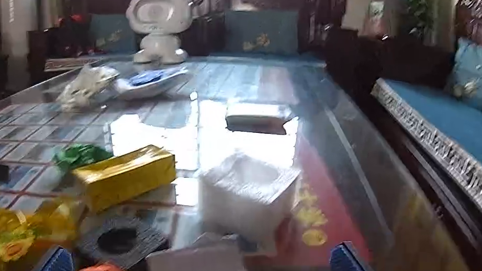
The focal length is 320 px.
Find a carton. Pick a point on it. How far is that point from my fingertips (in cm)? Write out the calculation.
Where the fingertips would meet: pixel (201, 243), depth ≈ 12.9 cm
Carton: pixel (125, 173), depth ≈ 35.1 cm
Ahead = object depth - fingertip depth = 35.1 - 12.9 = 22.2 cm
Right of the fingertips ≈ -8.3 cm
Down from the fingertips ≈ -1.5 cm
Straight-line distance = √(ahead² + right² + down²) = √(22.2² + (-8.3)² + (-1.5)²) = 23.7 cm
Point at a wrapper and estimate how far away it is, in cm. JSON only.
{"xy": [23, 229], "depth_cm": 23.6}
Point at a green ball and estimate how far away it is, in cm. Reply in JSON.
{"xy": [80, 154], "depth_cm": 41.9}
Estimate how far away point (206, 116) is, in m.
0.63
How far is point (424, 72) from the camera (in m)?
1.36
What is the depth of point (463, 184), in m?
0.66
